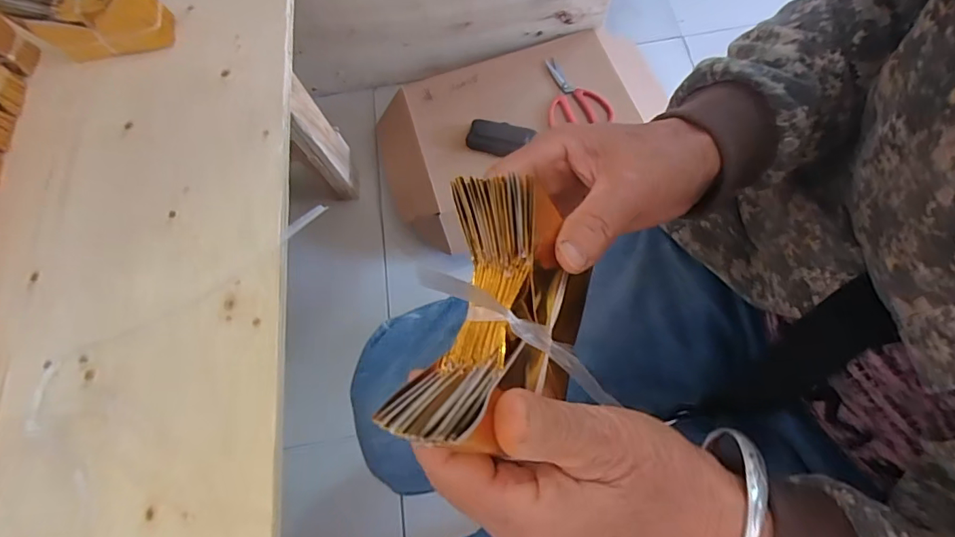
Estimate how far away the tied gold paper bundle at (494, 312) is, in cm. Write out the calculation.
Opposite edges: (484, 177), (484, 445)
Actual size ~ 10.6 cm
Size in pixels = 445 - 177 = 268 px
Focal length ~ 490 px
Distance = focal length * actual size / size in pixels = 490 * 10.6 / 268 = 19.4 cm
